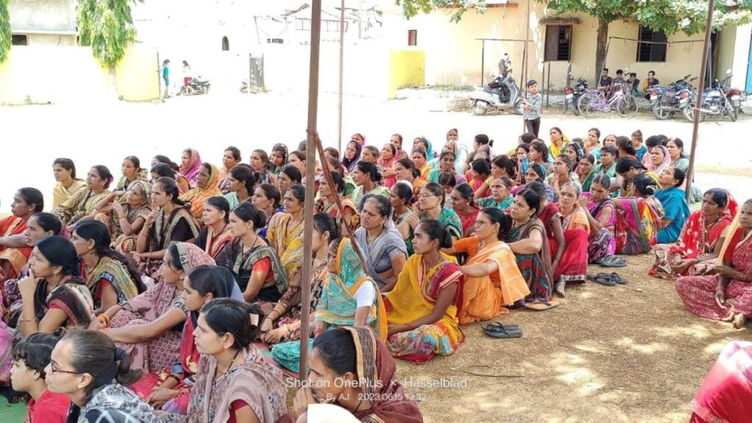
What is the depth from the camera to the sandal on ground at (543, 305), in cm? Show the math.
Edge pixels: (523, 305), (559, 304)
Physical span across the line of sight ≈ 28.3 cm
Span in pixels = sqrt((559 - 523)^2 + (305 - 304)^2) = 36 px
Focal length ≈ 660 px
Depth = focal length * physical span / span in pixels = 660 * 28.3 / 36 = 518.8 cm
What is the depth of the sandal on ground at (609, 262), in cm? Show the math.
Edge pixels: (594, 261), (627, 261)
Physical span across the line of sight ≈ 30.5 cm
Span in pixels = 627 - 594 = 33 px
Depth = focal length * physical span / span in pixels = 660 * 30.5 / 33 = 610.0 cm
